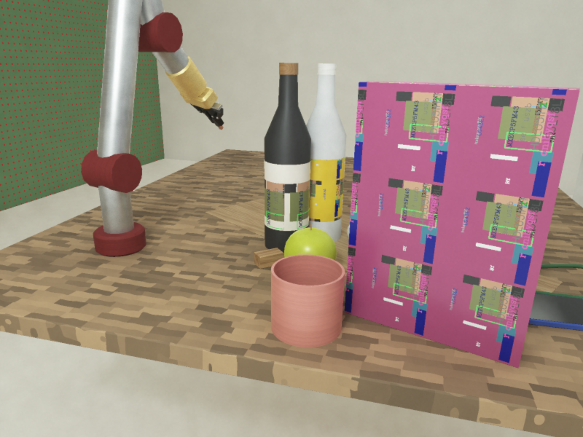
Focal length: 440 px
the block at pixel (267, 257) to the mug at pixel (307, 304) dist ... 21.5 centimetres
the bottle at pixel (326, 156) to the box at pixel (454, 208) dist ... 31.2 centimetres
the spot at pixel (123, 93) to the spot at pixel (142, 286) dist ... 29.6 centimetres
